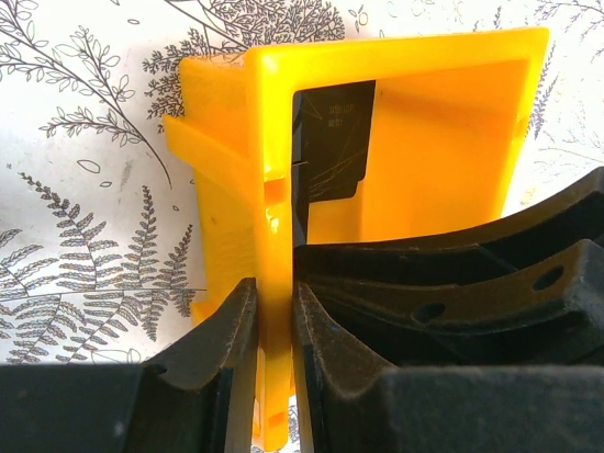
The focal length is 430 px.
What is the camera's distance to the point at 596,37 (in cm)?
32.9

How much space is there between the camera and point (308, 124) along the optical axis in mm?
198

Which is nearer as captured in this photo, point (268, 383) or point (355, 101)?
point (268, 383)

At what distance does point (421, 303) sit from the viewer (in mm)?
127

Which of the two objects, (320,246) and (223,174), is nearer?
(223,174)

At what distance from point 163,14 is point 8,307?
125 mm

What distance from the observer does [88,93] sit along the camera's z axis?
0.15m

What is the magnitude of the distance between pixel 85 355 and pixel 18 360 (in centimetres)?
2.6

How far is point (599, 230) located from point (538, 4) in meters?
0.21

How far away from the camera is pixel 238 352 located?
8.3cm

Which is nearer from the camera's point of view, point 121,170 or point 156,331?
point 121,170

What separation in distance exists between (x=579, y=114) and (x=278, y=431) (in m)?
0.35

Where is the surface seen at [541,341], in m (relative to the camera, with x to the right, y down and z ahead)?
(0.054, 0.026, 0.098)

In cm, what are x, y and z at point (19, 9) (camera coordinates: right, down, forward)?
(-8.7, -6.7, 12.8)

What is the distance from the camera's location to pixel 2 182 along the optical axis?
14.2cm

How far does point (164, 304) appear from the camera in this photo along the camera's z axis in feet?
0.65

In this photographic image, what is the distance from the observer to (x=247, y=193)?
117 millimetres

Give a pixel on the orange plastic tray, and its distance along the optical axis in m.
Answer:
[463,137], 0.188 m
